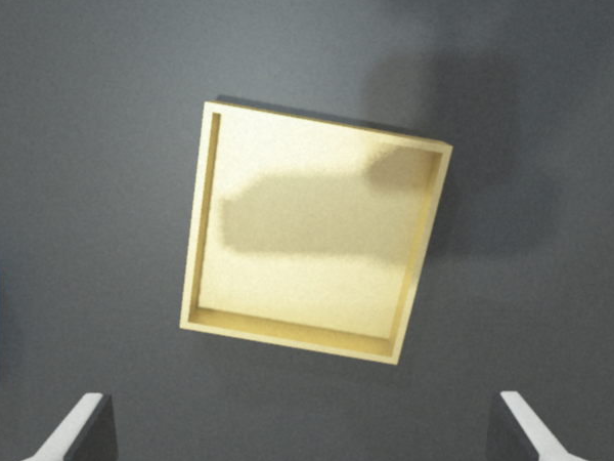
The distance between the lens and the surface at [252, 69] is 235 mm.
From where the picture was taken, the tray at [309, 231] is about 254 mm away.
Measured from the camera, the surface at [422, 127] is 240 mm away.
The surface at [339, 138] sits 240 mm from the camera.
